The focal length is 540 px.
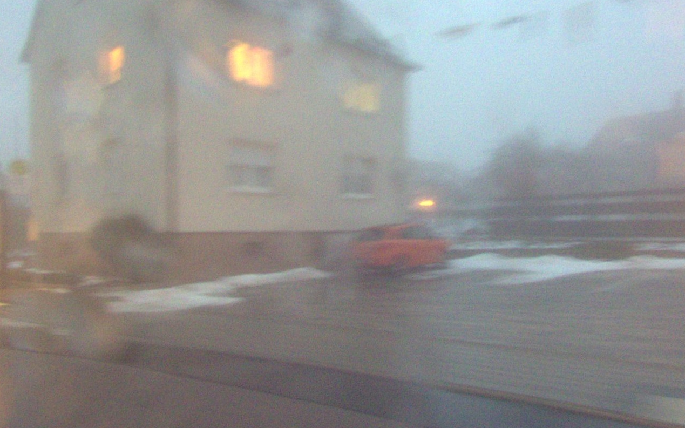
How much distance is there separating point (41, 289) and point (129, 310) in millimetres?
4225

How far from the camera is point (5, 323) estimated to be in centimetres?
901

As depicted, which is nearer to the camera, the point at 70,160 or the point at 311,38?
the point at 311,38

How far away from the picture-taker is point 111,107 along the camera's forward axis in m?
2.08

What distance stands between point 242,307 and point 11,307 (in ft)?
14.5

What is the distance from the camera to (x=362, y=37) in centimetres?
112

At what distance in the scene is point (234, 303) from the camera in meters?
10.9

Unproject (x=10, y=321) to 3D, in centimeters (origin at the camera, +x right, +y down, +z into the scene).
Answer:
(-572, 179, 904)

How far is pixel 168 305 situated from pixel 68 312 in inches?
72.2

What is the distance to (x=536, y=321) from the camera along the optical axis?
312 inches

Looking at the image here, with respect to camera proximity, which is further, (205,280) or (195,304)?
(205,280)

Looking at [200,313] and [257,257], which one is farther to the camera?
[257,257]

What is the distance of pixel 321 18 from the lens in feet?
4.31

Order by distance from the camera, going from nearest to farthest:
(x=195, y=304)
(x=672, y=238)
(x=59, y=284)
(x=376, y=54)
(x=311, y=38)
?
(x=376, y=54), (x=311, y=38), (x=195, y=304), (x=59, y=284), (x=672, y=238)

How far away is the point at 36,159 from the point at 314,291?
12.0m

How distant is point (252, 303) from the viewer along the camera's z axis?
10.8 meters

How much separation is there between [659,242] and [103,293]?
54.3 feet

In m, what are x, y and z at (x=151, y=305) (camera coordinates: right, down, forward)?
(-3.80, 1.76, 10.51)

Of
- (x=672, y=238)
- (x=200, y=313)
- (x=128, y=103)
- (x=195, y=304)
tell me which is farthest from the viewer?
(x=672, y=238)

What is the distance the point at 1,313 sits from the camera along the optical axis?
9580 mm

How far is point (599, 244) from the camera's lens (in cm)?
1642

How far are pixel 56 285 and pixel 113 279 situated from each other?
1.46 metres

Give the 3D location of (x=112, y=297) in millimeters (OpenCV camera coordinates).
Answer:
(-4956, 1752, 11388)
